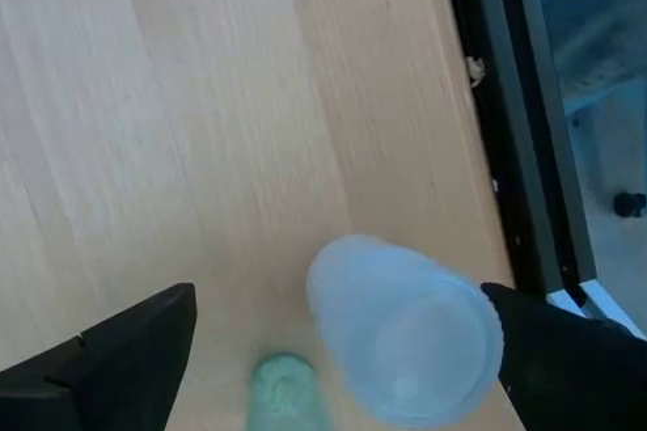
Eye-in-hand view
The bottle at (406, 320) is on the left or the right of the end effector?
right
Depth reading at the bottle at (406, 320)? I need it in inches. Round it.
3
